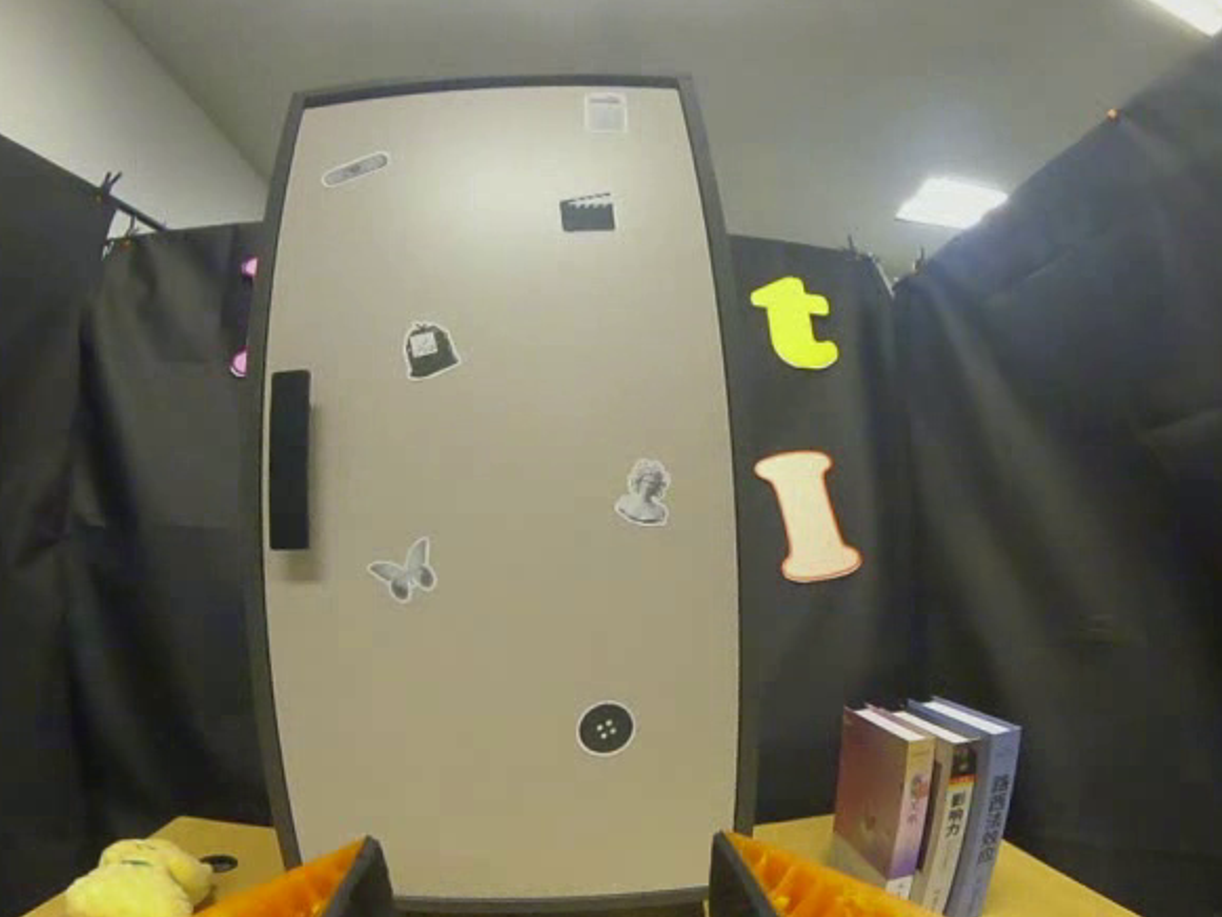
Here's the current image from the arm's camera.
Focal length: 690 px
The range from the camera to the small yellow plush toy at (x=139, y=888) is 18.0 in.
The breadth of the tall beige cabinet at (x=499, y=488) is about 13.0 in.
